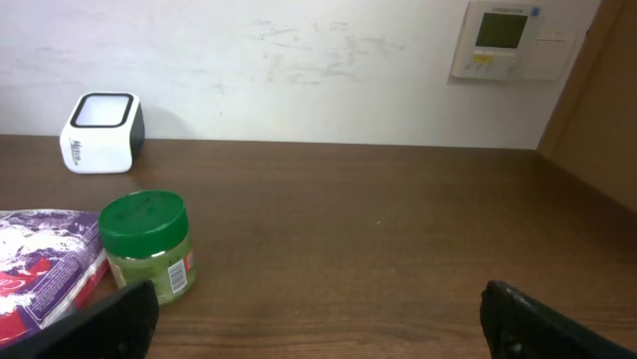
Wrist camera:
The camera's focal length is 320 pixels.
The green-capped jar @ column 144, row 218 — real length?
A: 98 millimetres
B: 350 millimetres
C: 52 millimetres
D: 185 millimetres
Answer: A
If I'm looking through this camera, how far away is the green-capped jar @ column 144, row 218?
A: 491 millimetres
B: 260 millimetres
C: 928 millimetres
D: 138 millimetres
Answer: B
